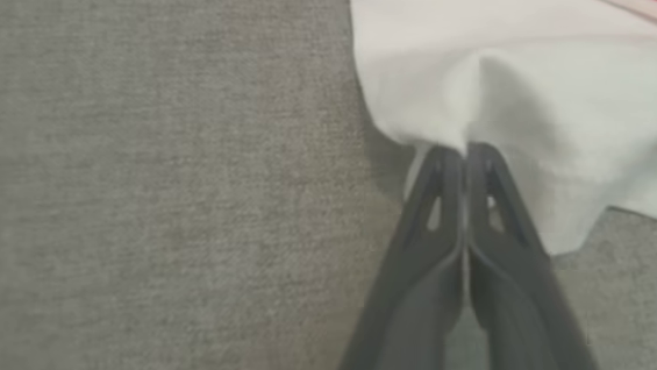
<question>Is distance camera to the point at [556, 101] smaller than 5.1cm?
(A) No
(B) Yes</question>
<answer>(A)</answer>
